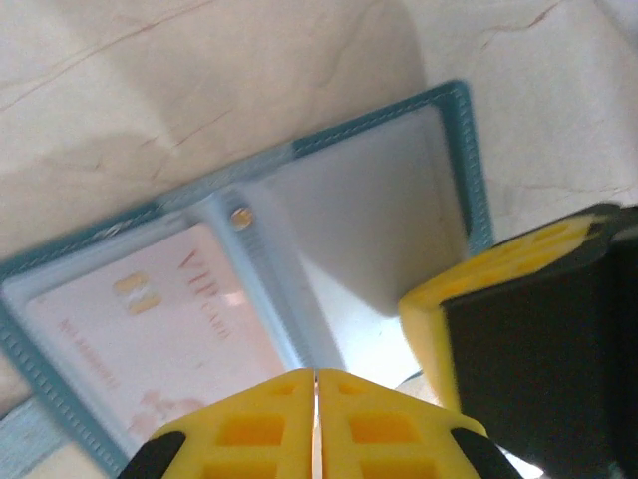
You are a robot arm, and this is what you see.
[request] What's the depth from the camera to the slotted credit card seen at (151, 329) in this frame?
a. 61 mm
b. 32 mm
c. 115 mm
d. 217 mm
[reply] c.
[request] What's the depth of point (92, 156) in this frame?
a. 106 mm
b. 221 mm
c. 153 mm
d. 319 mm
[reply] a.
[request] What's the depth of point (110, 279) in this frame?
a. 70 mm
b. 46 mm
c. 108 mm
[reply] c.
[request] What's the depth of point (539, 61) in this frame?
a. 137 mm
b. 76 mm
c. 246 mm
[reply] a.
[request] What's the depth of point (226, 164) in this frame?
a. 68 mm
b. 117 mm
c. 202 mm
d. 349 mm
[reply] b.
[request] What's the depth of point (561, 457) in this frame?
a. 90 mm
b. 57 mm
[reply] a.
